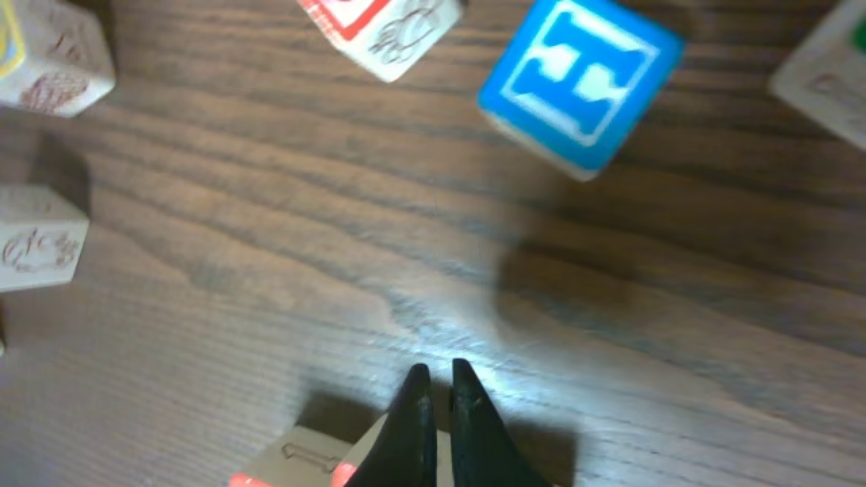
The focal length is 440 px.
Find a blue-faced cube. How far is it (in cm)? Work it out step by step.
Location: (587, 62)
Endpoints: (514, 36), (640, 115)
Span in the image = sqrt((640 - 514)^2 + (115 - 36)^2) = 149 px
Actual span ≈ 3.1 cm
Distance from the camera = focal length * actual span / span in the image = 440 * 3.1 / 149 = 9.2 cm
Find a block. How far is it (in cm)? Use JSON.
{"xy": [56, 58], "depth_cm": 14.7}
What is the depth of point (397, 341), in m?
0.138
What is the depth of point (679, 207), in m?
0.112
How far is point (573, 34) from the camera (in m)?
0.089
